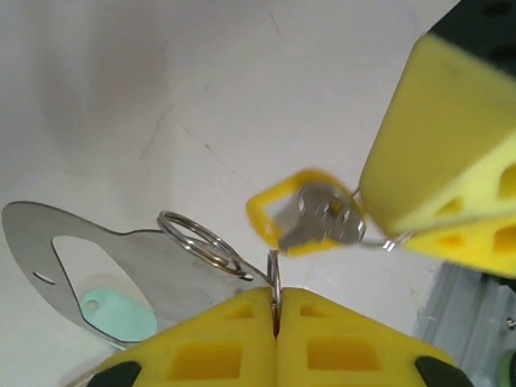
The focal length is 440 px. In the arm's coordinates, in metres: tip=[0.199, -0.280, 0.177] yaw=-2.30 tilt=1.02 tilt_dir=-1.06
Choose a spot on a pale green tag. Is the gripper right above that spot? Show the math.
Pale green tag: pixel (119, 312)
Where the gripper would land: (127, 354)
Offset right in the picture ≈ -0.007 m
Offset up in the picture ≈ 0.019 m
Picture right, in the arm's axes = (cos(yaw), sin(yaw)) = (cos(-2.30), sin(-2.30)) = (-0.666, -0.746)
Picture up, in the arm's axes = (-sin(yaw), cos(yaw)) = (0.746, -0.666)
Move = offset right × picture right + offset up × picture up = -0.007 × (-0.666, -0.746) + 0.019 × (0.746, -0.666) = (0.019, -0.007) m
Target = tip + move = (0.199, -0.280) + (0.019, -0.007) = (0.218, -0.287) m
Length of the move = √(0.019² + (-0.007)²) = 0.02025 m
Lined up (within 0.02 m)? 0.02025 ≥ 0.02, so no
